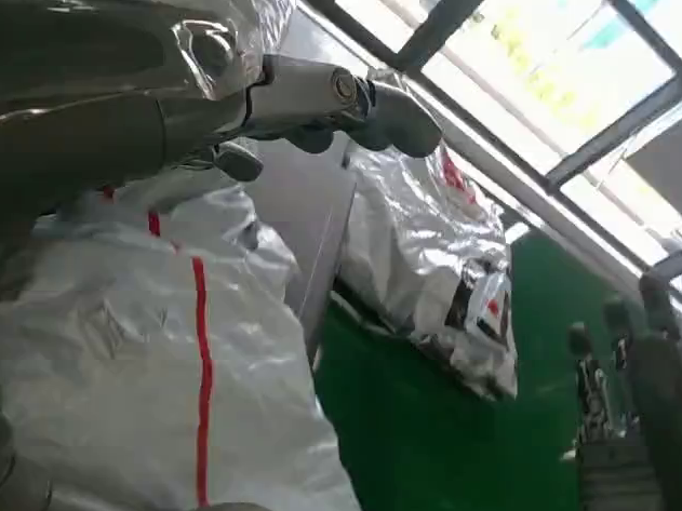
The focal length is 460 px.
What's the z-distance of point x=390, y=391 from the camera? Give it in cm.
About 43.5 cm from the camera.
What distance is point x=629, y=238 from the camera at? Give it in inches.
Roughly 125.1 in.
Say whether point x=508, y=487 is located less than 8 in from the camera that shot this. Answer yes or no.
No.
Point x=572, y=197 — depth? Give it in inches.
It's roughly 117.7 in from the lens.
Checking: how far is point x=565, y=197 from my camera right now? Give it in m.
2.985 m, roughly.
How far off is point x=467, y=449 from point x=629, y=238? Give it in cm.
About 329.4 cm apart.
